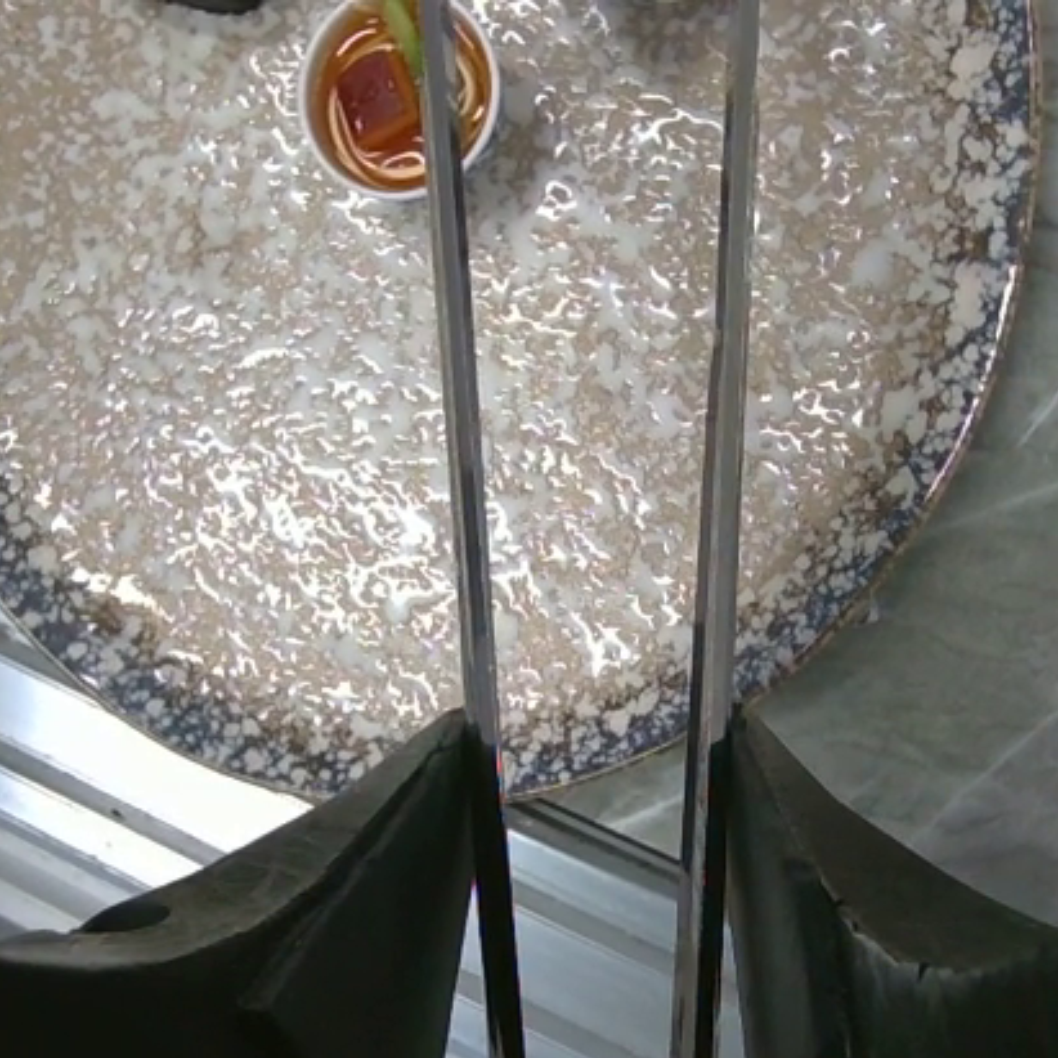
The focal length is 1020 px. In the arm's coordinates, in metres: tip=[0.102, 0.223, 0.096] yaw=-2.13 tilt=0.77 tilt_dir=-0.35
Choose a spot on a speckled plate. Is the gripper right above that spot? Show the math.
Speckled plate: pixel (148, 348)
Spot straight below the gripper: (682, 655)
Gap right in the picture ≈ -0.131 m
Gap up in the picture ≈ 0.069 m
Picture right, in the arm's axes = (cos(yaw), sin(yaw)) = (cos(-2.13), sin(-2.13)) = (-0.531, -0.848)
Picture up, in the arm's axes = (-sin(yaw), cos(yaw)) = (0.848, -0.531)
Move = gap right · picture right + gap up · picture up = -0.131 · (-0.531, -0.848) + 0.069 · (0.848, -0.531) = (0.128, 0.074) m
Goal = tip + move = (0.102, 0.223) + (0.128, 0.074) = (0.230, 0.297) m
Distance to move = √(0.128² + 0.074²) = 0.148 m
Lined up (within 0.02 m)? 0.148 ≥ 0.02, so no
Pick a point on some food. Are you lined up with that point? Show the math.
Food: pixel (366, 104)
Spot straight below the gripper: (682, 655)
Gap right in the picture ≈ -0.063 m
Gap up in the picture ≈ 0.113 m
Picture right, in the arm's axes = (cos(yaw), sin(yaw)) = (cos(-2.13), sin(-2.13)) = (-0.531, -0.848)
Picture up, in the arm's axes = (-sin(yaw), cos(yaw)) = (0.848, -0.531)
Move = gap right · picture right + gap up · picture up = -0.063 · (-0.531, -0.848) + 0.113 · (0.848, -0.531) = (0.129, -0.007) m
Goal = tip + move = (0.102, 0.223) + (0.129, -0.007) = (0.231, 0.216) m
Distance to move = √(0.129² + (-0.007)²) = 0.129 m
Lined up (within 0.02 m)? 0.129 ≥ 0.02, so no
